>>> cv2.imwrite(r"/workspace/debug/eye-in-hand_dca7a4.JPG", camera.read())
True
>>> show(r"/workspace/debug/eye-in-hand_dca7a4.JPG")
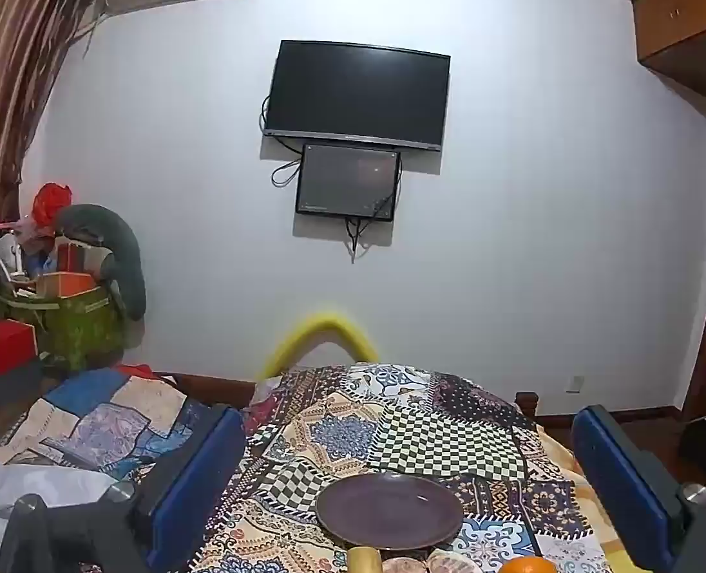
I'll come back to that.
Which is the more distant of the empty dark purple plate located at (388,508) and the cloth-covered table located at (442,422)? The cloth-covered table is further.
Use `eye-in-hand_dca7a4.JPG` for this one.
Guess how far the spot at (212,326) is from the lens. Its depth is about 1.70 m.
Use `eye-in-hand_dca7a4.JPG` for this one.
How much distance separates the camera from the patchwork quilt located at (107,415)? I'd say 0.86 m.
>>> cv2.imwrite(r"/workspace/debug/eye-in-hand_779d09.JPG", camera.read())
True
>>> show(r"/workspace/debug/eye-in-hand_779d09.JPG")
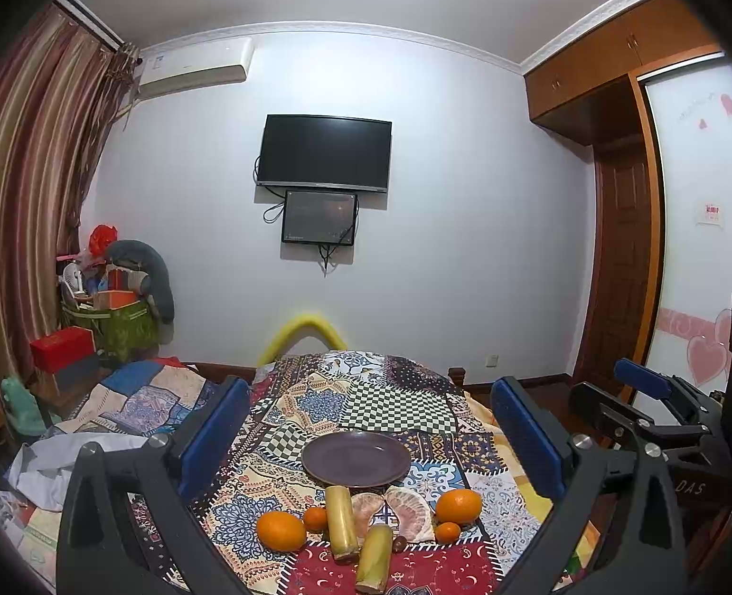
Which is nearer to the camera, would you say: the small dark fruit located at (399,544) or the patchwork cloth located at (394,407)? The small dark fruit, by the look of it.
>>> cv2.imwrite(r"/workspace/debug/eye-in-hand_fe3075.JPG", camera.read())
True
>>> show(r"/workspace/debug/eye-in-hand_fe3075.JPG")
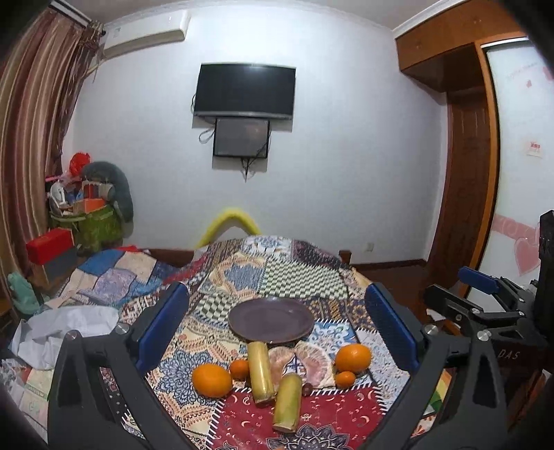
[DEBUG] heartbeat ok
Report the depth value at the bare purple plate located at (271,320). Depth: 0.45 m.
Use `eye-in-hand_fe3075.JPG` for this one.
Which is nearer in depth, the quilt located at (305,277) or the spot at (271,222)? The quilt located at (305,277), by the look of it.
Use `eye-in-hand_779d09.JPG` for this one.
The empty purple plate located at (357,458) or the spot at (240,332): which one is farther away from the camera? The spot at (240,332).
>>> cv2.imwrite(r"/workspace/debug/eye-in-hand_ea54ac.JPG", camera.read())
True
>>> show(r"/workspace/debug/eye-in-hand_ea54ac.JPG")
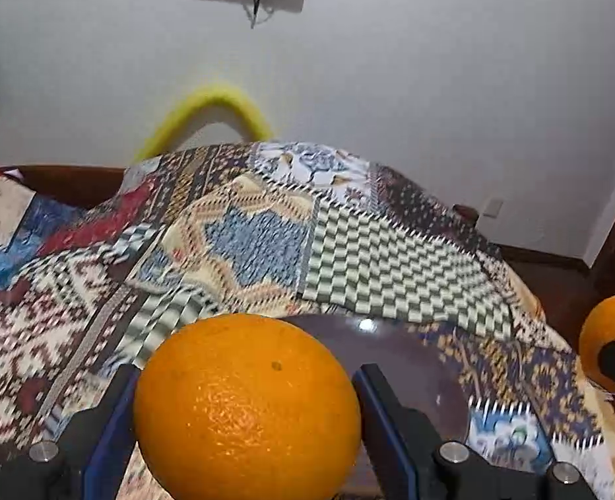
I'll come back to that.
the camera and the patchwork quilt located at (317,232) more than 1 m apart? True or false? False.
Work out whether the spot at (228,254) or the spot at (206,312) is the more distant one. The spot at (228,254).
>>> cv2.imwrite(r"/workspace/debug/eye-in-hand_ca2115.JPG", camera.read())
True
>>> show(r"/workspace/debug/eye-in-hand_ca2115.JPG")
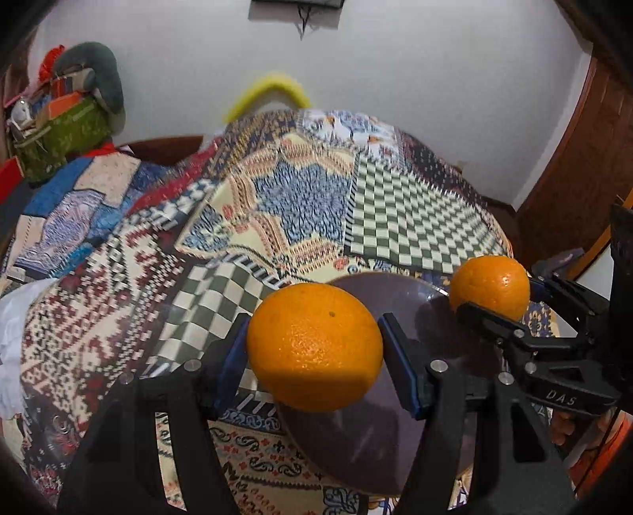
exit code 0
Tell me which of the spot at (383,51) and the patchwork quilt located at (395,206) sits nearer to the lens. the patchwork quilt located at (395,206)
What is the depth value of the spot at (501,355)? I'd say 0.16 m.
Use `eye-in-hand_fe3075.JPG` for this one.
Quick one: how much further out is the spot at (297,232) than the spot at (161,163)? Roughly 0.32 m.
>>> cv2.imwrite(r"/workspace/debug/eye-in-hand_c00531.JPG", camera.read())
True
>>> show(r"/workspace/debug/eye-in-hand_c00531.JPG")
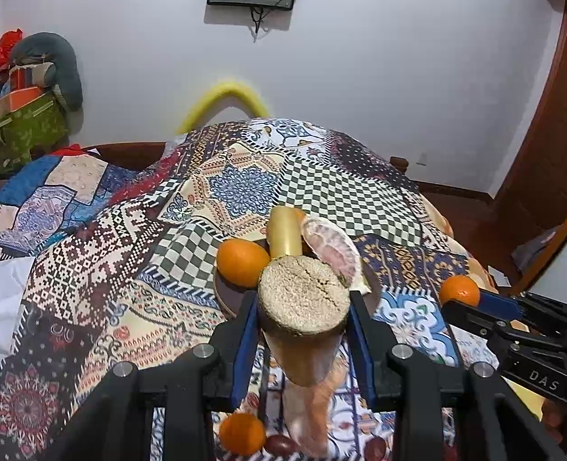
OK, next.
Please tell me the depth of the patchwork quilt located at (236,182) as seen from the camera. Around 0.49 m.
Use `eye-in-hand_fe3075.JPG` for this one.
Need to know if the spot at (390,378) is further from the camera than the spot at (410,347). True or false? True.
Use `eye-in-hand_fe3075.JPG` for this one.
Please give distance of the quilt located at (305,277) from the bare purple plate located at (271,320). Somewhere around 0.26 m.
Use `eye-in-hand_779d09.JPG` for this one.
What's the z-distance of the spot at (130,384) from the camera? I'd say 0.75 m.
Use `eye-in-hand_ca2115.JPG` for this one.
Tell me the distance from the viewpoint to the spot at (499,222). Roughly 1.56 m.
